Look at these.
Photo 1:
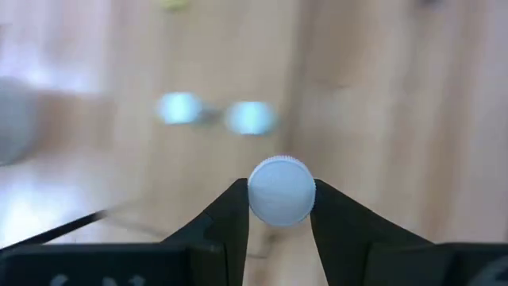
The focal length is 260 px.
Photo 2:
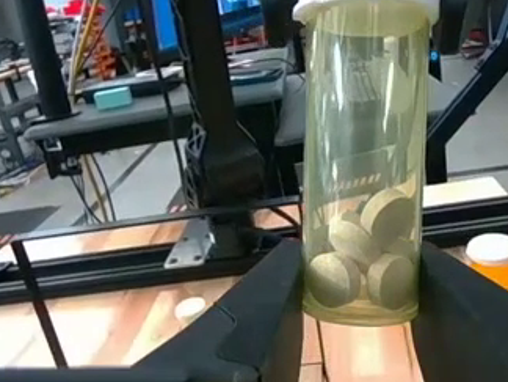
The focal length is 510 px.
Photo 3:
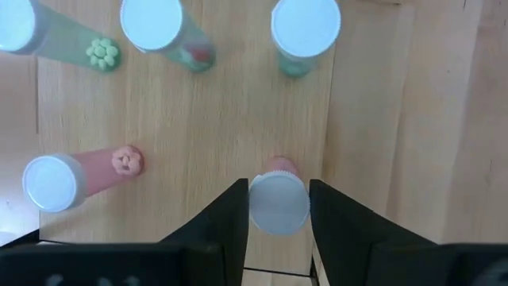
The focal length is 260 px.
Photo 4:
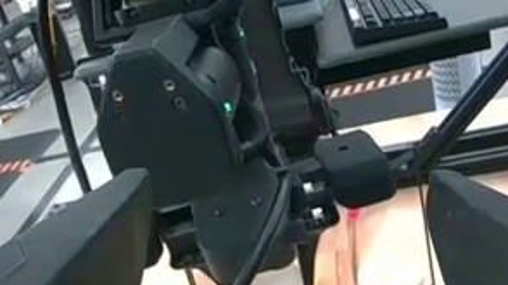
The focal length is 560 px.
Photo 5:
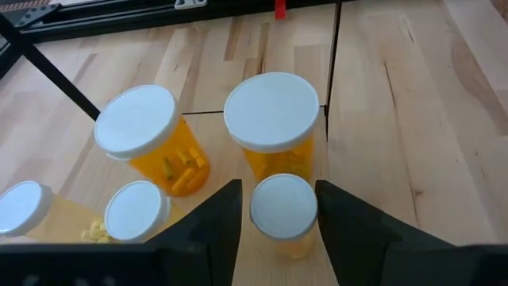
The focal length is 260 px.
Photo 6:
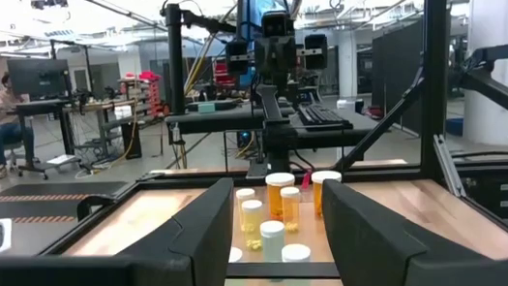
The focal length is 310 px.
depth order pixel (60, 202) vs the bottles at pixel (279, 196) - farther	pixel (60, 202)
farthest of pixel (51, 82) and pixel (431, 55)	pixel (51, 82)
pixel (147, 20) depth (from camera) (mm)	4462
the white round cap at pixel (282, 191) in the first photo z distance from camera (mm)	98
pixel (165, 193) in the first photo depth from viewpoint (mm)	284
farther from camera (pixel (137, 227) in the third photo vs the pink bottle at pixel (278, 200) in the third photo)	pixel (137, 227) in the third photo
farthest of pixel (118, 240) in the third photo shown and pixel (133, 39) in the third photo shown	pixel (118, 240) in the third photo shown
